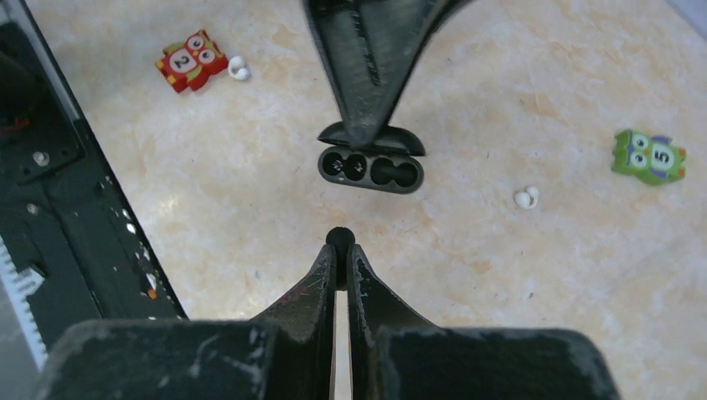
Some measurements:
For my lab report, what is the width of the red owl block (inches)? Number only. 2.7
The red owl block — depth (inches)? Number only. 15.9
